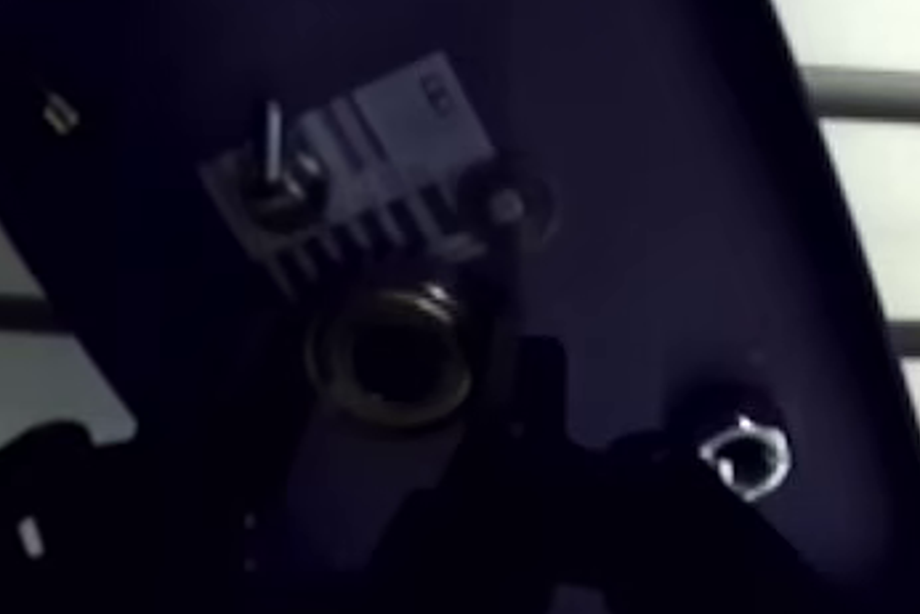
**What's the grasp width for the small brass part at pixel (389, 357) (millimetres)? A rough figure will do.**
~29 millimetres

